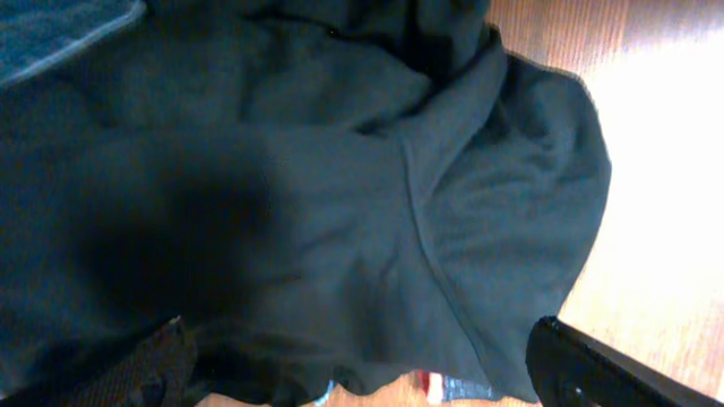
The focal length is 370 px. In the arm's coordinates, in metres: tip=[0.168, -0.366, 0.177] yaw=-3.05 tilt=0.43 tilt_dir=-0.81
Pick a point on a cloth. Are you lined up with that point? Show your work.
Cloth: at (306, 175)
Going straight down, the gripper lands at: (410, 254)
Offset right in the image ≈ -0.043 m
Offset up in the image ≈ 0.040 m
Image right, in the arm's axes = (cos(yaw), sin(yaw)) = (cos(-3.05), sin(-3.05)) = (-0.996, -0.091)
Image up, in the arm's axes = (-sin(yaw), cos(yaw)) = (0.091, -0.996)
Move = offset right × image right + offset up × image up = -0.043 × (-0.996, -0.091) + 0.040 × (0.091, -0.996) = (0.046, -0.036) m
Target = tip + move = (0.168, -0.366) + (0.046, -0.036) = (0.214, -0.402) m
Distance to move = √(0.046² + (-0.036)²) = 0.058 m
Lined up (within 0.02 m)? 0.058 ≥ 0.02, so no
